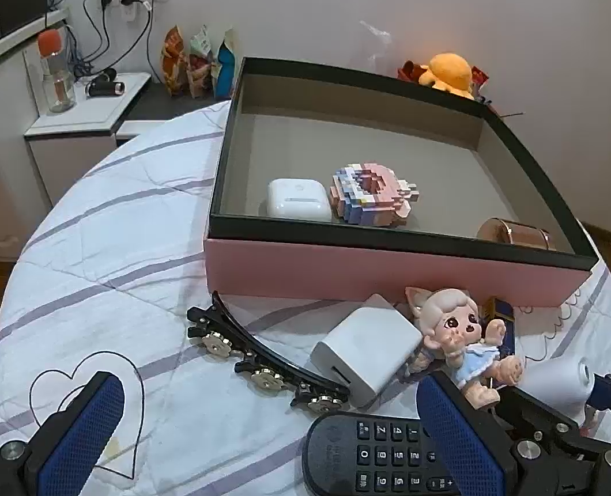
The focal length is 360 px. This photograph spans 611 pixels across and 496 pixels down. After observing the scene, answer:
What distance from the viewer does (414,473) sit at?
0.448 feet

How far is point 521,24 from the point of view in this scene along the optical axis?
911mm

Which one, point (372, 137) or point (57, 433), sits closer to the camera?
point (57, 433)

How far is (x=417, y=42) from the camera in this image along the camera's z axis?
1.005 meters

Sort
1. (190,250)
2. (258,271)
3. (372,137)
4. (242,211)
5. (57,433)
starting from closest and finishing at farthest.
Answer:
1. (57,433)
2. (258,271)
3. (190,250)
4. (242,211)
5. (372,137)

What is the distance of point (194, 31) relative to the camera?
0.950 meters

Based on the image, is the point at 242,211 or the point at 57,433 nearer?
the point at 57,433

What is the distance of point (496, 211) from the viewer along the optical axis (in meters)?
0.305

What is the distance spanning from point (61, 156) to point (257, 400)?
3.304ft

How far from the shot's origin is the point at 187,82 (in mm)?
984

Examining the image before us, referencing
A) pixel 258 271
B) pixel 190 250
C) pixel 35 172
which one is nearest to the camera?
pixel 258 271

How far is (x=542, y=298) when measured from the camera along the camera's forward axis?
9.05 inches

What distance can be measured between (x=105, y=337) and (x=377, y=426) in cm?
14.7

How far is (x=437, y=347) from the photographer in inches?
6.86

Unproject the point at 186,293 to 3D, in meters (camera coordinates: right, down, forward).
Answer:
(-0.067, 0.025, 0.192)

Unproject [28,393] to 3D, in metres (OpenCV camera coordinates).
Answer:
(-0.141, 0.074, 0.130)

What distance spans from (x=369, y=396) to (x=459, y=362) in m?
0.050

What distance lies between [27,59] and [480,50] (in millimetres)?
1441

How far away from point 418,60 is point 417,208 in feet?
3.385

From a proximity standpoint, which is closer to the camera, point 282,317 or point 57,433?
point 57,433

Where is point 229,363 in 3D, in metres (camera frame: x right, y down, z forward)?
(-0.038, 0.058, 0.170)

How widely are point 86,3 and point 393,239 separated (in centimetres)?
125.1

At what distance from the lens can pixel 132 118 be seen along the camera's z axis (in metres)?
0.878
